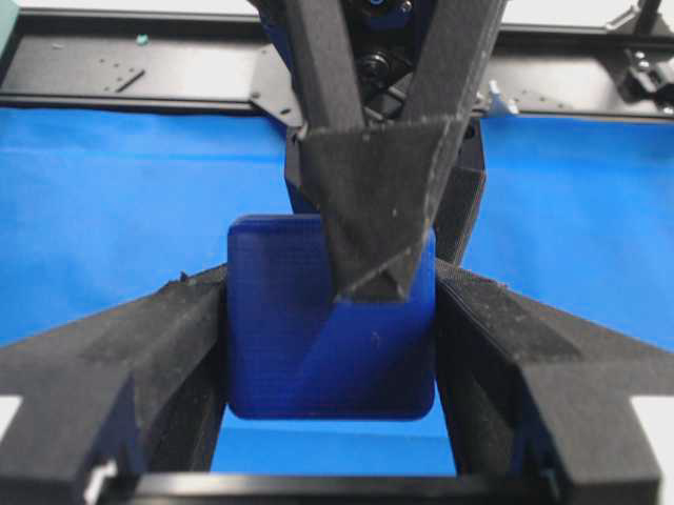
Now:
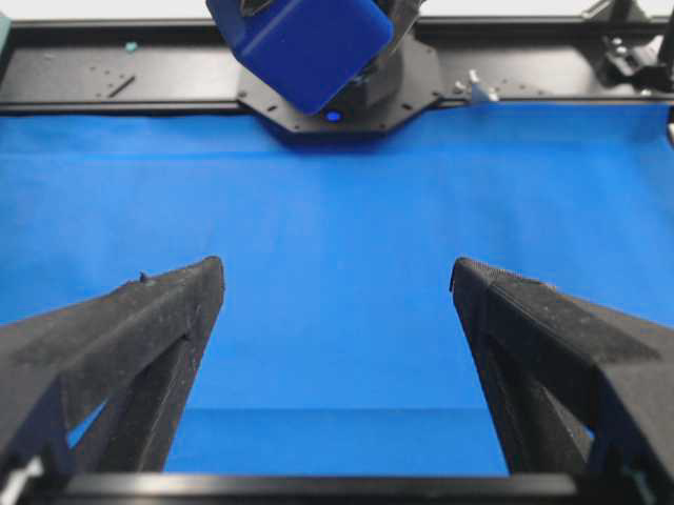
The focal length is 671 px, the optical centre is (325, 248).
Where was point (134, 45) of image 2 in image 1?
[145, 38]
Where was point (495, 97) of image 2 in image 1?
[514, 109]
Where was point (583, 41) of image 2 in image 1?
[606, 54]
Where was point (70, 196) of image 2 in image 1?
[73, 194]
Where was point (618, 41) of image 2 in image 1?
[641, 55]
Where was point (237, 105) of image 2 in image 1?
[250, 106]
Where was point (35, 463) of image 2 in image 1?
on the gripper
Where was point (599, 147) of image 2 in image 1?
[620, 166]
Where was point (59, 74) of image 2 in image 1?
[67, 65]
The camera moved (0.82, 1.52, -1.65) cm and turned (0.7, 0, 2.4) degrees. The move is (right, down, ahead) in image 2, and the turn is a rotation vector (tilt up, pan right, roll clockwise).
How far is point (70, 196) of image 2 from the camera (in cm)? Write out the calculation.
Same point in image 1: (73, 194)
Lens distortion: small
Without the rotation = (73, 194) rotated by (-0.7, 0, -2.4) degrees = (71, 213)
Disparity in y = 213 - 196 = 17 px
Pixels from centre = 213 - 248 = -35 px
Depth = (focal length * move down - pixels from centre * move ahead) / disparity = (671 * 1.52 - (-35) * (-1.65)) / 17 = (1019.92 - 57.75) / 17 = 962.17 / 17 = 56.6 cm
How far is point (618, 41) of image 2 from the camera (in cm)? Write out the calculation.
Same point in image 1: (641, 55)
Lens distortion: small
Without the rotation = (641, 55) rotated by (-0.7, 0, -2.4) degrees = (632, 51)
Disparity in x = 632 - 618 = 14 px
Pixels from centre = 632 - 325 = 307 px
Depth = (focal length * move right - pixels from centre * move ahead) / disparity = (671 * 0.82 - 307 * (-1.65)) / 14 = (550.22 - (-506.55)) / 14 = 1056.77 / 14 = 75.5 cm
